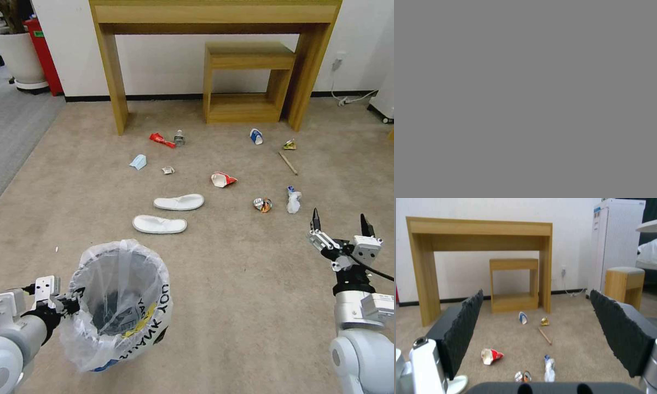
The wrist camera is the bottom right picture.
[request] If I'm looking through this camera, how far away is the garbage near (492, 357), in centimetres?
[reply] 84.7 cm
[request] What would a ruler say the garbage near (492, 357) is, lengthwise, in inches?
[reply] 5.8 in
